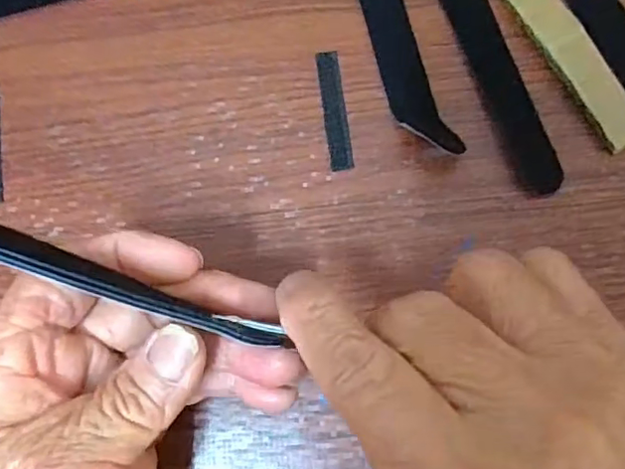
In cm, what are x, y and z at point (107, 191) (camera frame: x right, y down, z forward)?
(-9.1, -1.9, 24.8)

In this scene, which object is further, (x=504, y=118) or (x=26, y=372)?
(x=504, y=118)

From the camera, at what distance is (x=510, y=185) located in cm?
23.8

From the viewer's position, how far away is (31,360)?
15.9cm

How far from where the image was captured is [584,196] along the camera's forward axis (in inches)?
9.20

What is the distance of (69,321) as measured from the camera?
0.562 feet

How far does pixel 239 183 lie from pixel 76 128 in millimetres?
80

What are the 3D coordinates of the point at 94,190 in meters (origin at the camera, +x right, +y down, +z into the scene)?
(-0.096, -0.020, 0.248)

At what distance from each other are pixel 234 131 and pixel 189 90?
1.14 inches

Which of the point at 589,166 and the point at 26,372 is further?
the point at 589,166

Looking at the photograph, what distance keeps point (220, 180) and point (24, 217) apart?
8.7cm

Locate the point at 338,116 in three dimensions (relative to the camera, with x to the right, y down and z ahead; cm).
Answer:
(1.1, -5.2, 24.7)

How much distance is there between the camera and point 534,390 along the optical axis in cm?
11.9

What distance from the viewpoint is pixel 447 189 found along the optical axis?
241 millimetres

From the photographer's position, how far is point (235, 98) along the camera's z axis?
25.3cm

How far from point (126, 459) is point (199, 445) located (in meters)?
0.070

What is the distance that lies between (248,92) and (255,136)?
2.1cm

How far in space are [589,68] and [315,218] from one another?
133 mm

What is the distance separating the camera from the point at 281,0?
25.8cm

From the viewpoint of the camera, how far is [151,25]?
0.263m
